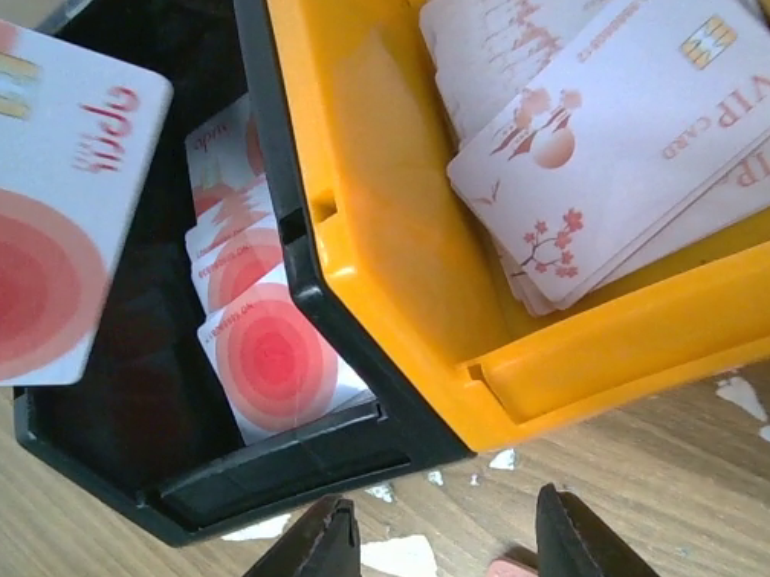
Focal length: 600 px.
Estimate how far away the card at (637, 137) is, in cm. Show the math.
Physical span ≈ 5.5 cm
Opposite edges: (564, 51), (691, 201)
Span in pixels = √((691 − 564)² + (201 − 51)²) = 197 px
Distance from the camera = focal length × physical span ÷ span in pixels = 600 × 5.5 ÷ 197 = 16.8 cm
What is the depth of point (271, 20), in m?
0.150
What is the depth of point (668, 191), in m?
0.159
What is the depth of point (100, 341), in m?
0.199
